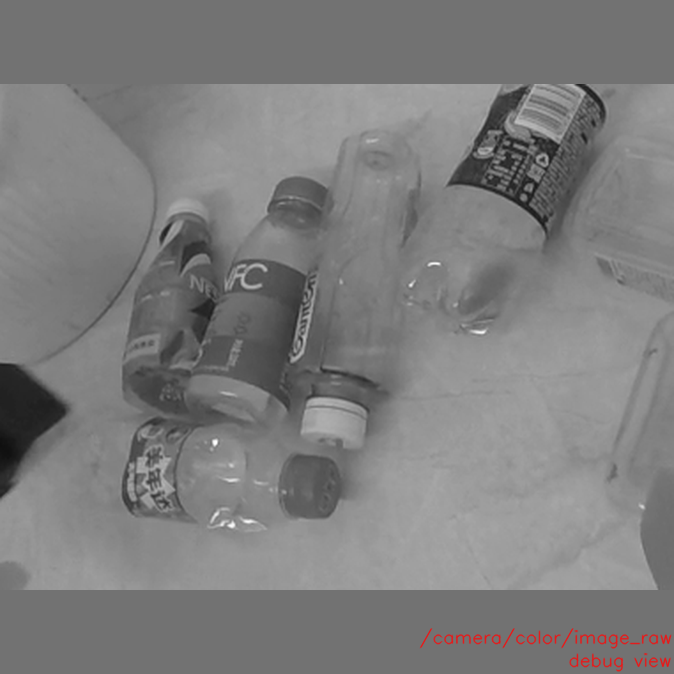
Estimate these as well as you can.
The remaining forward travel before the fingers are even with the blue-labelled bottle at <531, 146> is 26.0 centimetres.
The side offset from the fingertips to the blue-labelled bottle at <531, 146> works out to 11.9 centimetres to the right.
